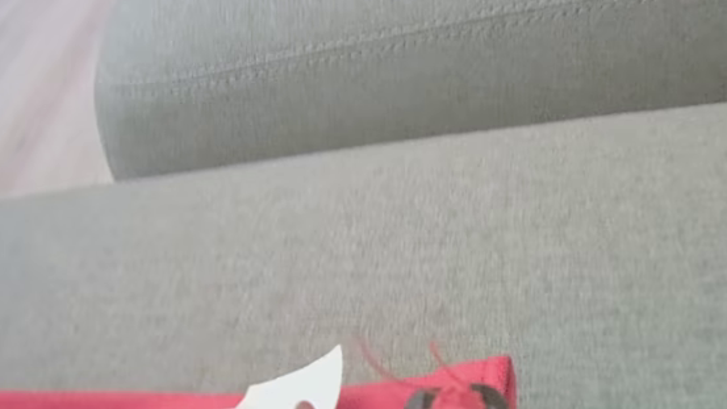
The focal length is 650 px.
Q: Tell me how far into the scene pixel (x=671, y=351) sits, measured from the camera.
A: 16.1 centimetres.
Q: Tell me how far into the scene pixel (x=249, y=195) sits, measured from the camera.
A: 28.4 centimetres.
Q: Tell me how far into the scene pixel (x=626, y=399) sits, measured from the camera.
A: 15.4 centimetres.
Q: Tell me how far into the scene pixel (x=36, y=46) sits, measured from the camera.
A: 140.0 centimetres.
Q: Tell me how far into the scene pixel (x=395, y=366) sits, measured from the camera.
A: 18.2 centimetres.
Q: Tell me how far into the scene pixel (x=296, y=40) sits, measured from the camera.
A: 42.3 centimetres.
